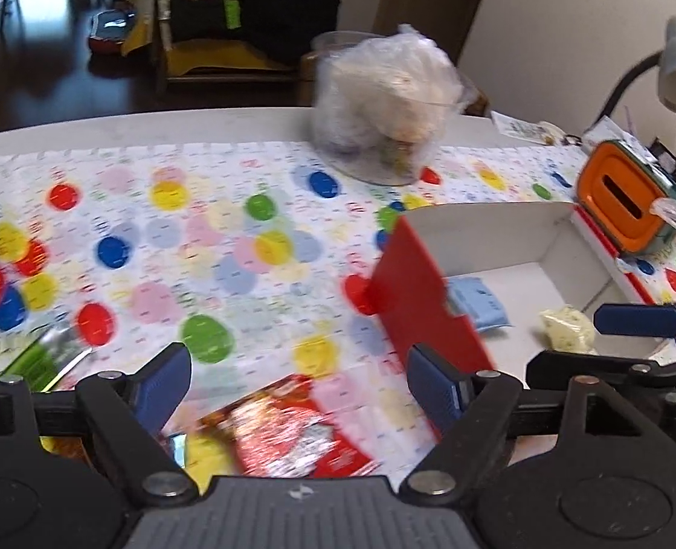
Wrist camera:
Operator: distance camera the spot at pixel x=43, y=358
(Unit: cm) A rough figure will do. Tell me briefly.
Robot: I'd estimate 31 cm.
Operator: Does the spot at pixel x=114, y=218 or the spot at pixel x=487, y=120 sit farther from the camera? Tell me briefly.
Robot: The spot at pixel x=487, y=120, I'd say.
Operator: Quick check: how far is the spot at pixel x=80, y=230 from the spot at pixel x=25, y=435? (Unit: cm) A rough figure will do. Tell me briefly.
Robot: I get 43 cm.
Operator: What is the distance between the camera and the spot at pixel x=77, y=240? (Unit: cm) A rough figure will do. Tell me briefly.
Robot: Depth: 42 cm.
Operator: Estimate the distance that separates the spot at pixel x=487, y=120 and the spot at pixel x=77, y=240. (Unit: cm) A rough figure will do. Tell me briefly.
Robot: 81 cm
Operator: The spot at pixel x=25, y=435 is how far from the camera? (Unit: cm) A rough figure will do. Tell me briefly.
Robot: I'd say 6 cm.
Operator: The spot at pixel x=114, y=218 to the spot at pixel x=43, y=358, how far? (Unit: cm) A rough figure will do. Tell me briefly.
Robot: It comes to 20 cm.
Operator: I want to know how far the spot at pixel x=80, y=230 is from the camera. (Unit: cm) A rough figure will do. Tell me briefly.
Robot: About 43 cm.
